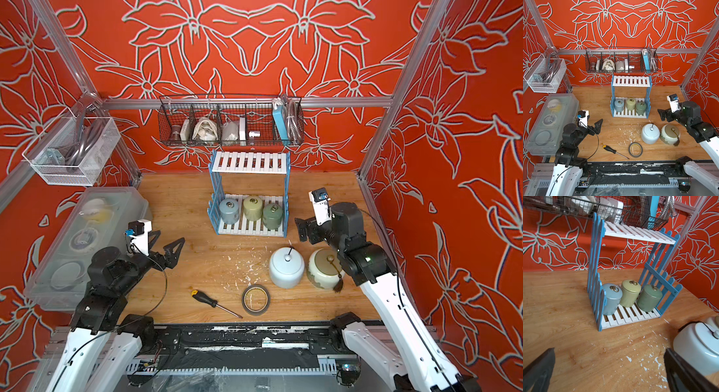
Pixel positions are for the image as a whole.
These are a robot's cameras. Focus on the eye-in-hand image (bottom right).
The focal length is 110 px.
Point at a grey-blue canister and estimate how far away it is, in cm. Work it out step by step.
Pixel: (610, 298)
Endpoints: (612, 283), (612, 314)
Size in pixels = 314 − 283 = 31 px
True size ≈ 10.6 cm
Depth = focal length × true size / size in pixels = 110 × 10.6 / 31 = 37.6 cm
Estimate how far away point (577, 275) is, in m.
0.578
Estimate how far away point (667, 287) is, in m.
0.440
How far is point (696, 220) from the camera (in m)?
0.726
